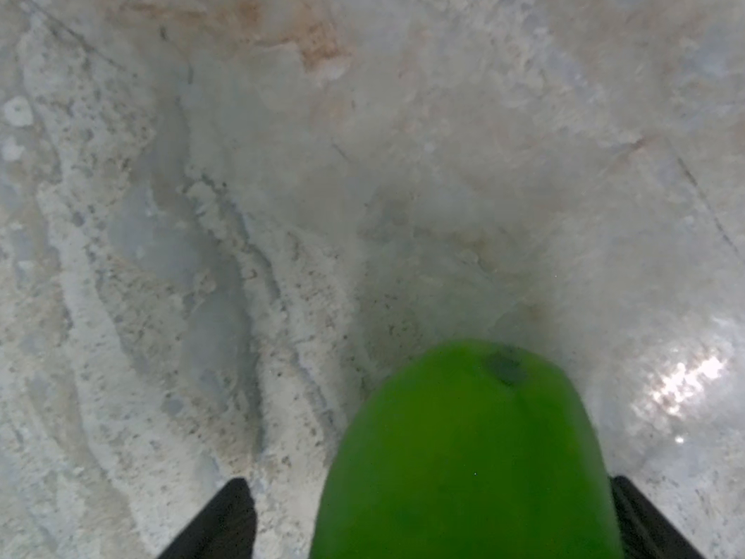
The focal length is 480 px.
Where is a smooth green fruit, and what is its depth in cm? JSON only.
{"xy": [510, 513], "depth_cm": 6.7}
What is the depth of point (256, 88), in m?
0.093
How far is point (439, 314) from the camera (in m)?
0.097
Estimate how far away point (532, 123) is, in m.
0.090
